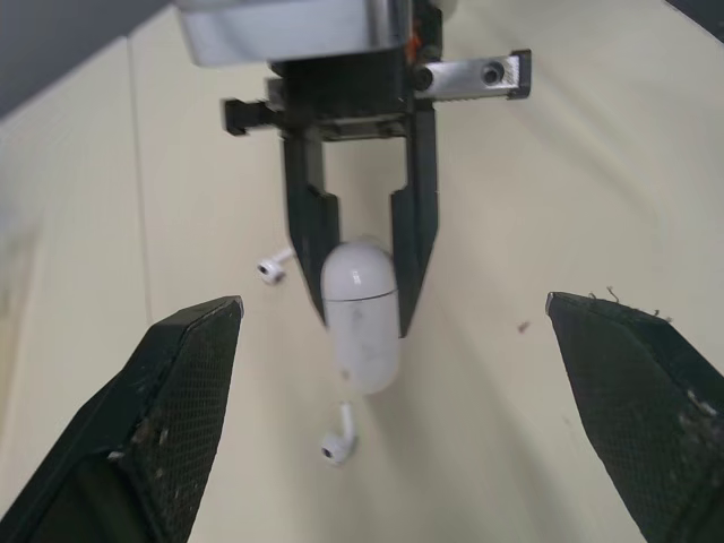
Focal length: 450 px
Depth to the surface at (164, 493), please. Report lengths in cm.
6.2
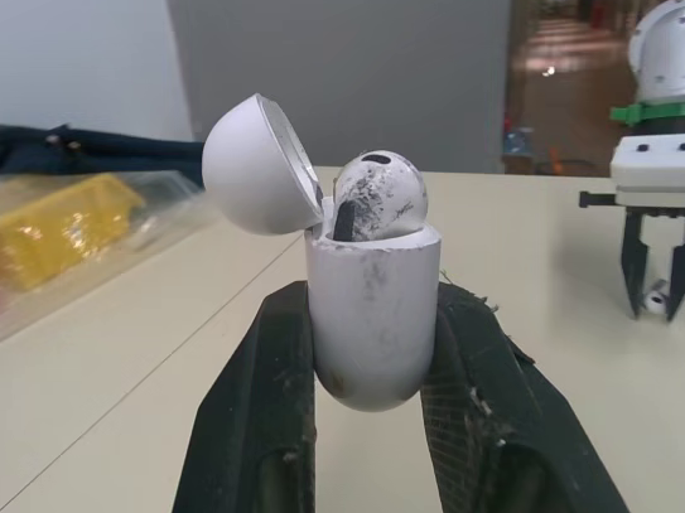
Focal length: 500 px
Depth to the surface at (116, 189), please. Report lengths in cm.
54.0
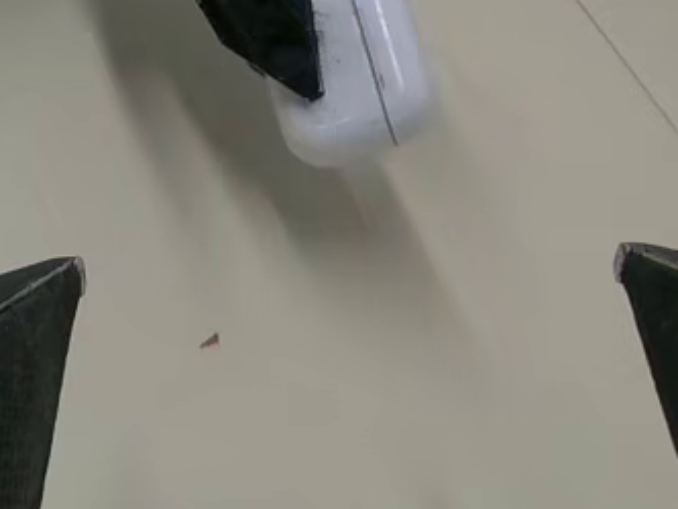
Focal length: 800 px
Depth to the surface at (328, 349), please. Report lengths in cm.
24.3
